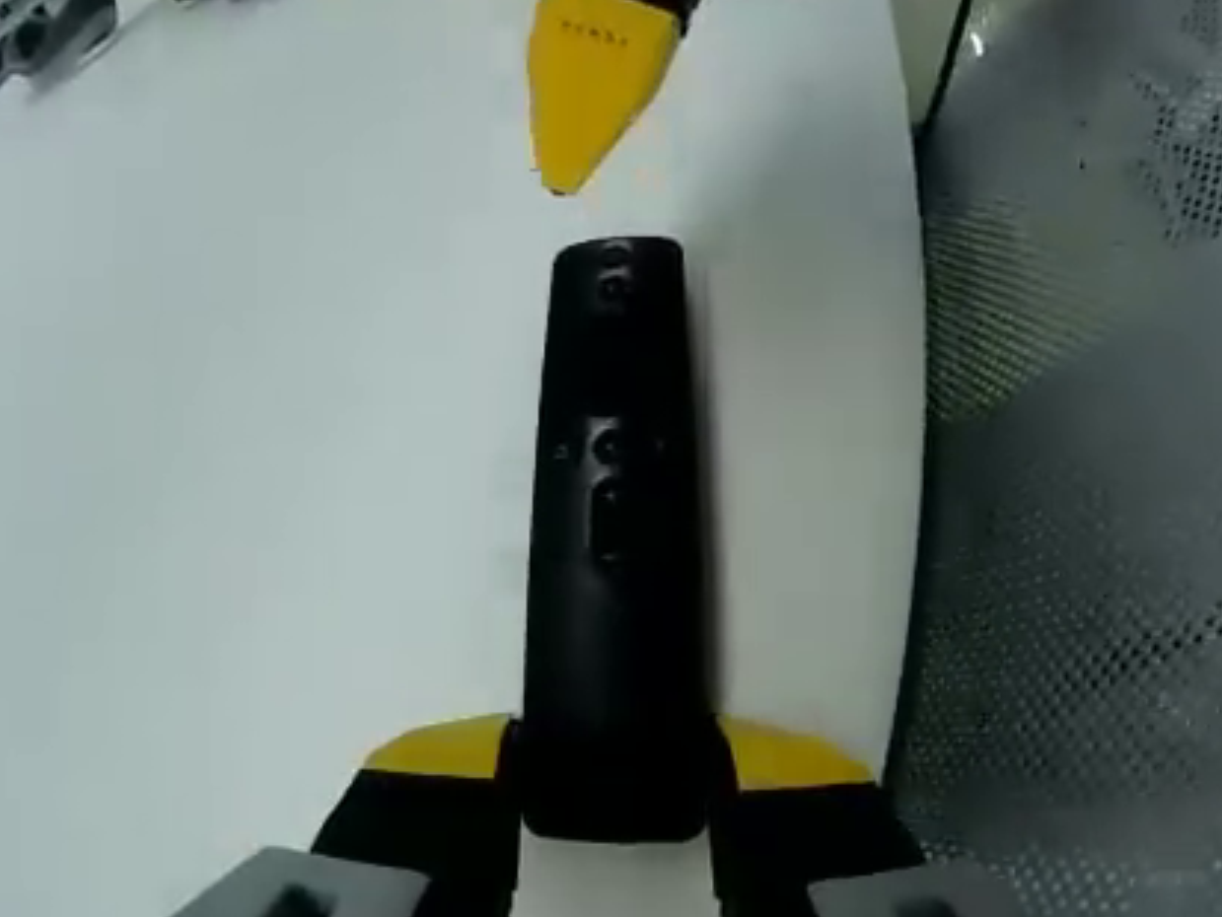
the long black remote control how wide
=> Close to 34 millimetres.
